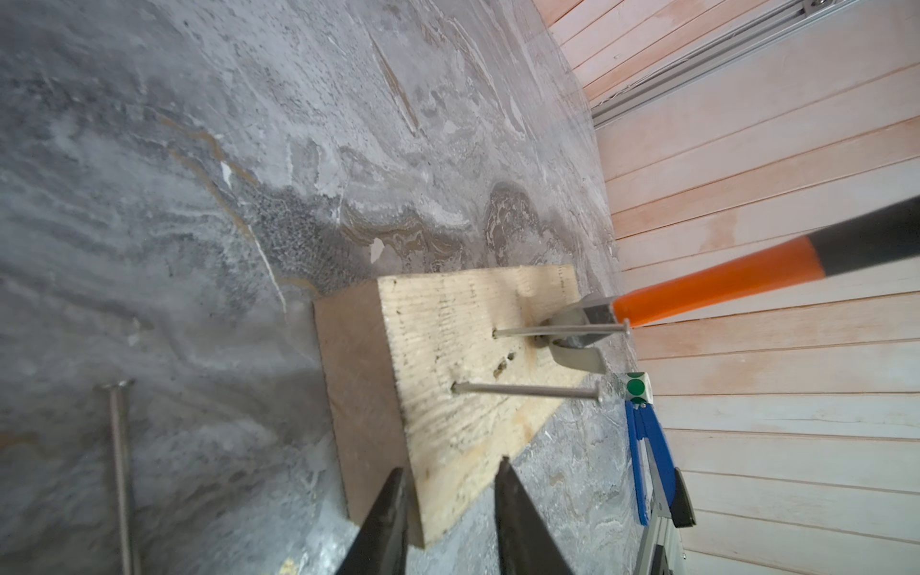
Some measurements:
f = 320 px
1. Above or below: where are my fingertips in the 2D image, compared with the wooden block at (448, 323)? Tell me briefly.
The fingertips appear below the wooden block at (448, 323) in the 2D image.
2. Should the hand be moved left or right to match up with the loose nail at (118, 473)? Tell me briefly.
I'm going with left.
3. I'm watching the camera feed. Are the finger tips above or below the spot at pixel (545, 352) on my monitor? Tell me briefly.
In the shot, the finger tips are below the spot at pixel (545, 352).
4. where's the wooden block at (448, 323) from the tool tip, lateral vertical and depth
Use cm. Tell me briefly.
0.1 cm left, 2.5 cm up and 4.0 cm forward.
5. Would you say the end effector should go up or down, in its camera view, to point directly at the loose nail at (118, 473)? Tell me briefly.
The gripper should go up.
